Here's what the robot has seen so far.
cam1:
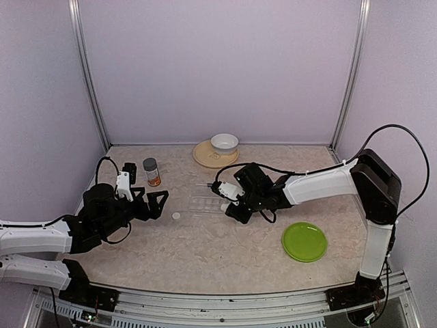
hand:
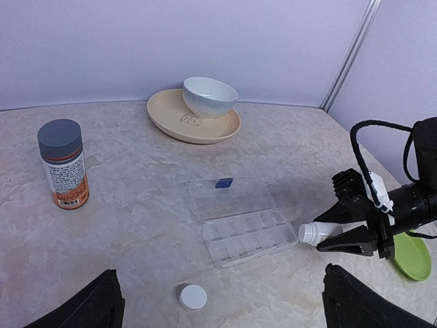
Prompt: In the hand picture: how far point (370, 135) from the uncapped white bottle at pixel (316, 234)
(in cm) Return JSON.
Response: {"estimate_cm": 65.4}

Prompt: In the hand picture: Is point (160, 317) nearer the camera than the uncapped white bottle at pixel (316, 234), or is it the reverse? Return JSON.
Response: {"estimate": "point (160, 317)"}

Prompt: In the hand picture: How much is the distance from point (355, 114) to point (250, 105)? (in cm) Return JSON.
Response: {"estimate_cm": 44.6}

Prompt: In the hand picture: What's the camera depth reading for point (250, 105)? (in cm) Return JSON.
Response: {"estimate_cm": 65.5}

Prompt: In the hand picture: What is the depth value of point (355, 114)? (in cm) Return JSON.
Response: {"estimate_cm": 79.2}

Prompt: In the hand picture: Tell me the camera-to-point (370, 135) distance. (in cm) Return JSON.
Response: {"estimate_cm": 74.9}

